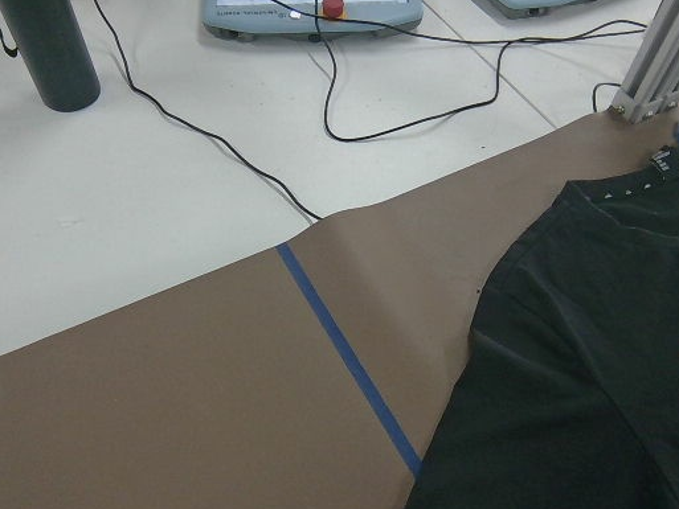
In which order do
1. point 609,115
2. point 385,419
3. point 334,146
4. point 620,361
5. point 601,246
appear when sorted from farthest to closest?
point 334,146
point 609,115
point 601,246
point 620,361
point 385,419

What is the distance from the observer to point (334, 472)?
0.407 meters

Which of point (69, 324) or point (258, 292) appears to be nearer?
point (258, 292)

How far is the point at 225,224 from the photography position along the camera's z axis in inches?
25.96

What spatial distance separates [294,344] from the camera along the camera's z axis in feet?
1.513

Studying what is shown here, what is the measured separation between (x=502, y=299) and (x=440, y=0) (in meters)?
0.595

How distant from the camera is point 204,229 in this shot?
65.3 cm

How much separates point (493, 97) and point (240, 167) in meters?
0.337

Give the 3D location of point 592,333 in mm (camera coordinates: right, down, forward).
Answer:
(194, 61, 471)

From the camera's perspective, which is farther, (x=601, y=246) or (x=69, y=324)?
(x=69, y=324)

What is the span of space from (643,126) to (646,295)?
20.1cm

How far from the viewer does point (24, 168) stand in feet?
2.281

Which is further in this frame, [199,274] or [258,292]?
[199,274]

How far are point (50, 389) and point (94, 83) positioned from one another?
455mm

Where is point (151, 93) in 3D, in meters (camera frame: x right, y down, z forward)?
(-0.235, -0.202, 0.779)

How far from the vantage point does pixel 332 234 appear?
518mm

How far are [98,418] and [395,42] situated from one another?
0.639 m

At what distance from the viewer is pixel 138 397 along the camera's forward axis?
0.434 meters

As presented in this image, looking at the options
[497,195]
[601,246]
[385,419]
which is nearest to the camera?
[385,419]

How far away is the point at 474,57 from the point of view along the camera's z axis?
843mm

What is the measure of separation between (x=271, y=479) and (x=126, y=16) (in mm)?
719

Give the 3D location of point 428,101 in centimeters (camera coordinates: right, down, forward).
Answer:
(11.3, -19.5, 78.9)

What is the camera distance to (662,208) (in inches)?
21.60
